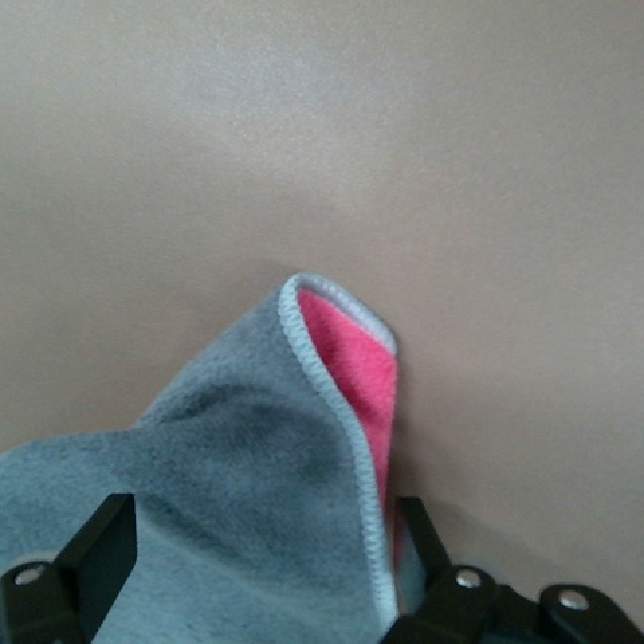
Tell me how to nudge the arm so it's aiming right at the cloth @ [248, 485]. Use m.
left 0.006 m and up 0.012 m
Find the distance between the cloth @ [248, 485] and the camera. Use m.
0.156 m
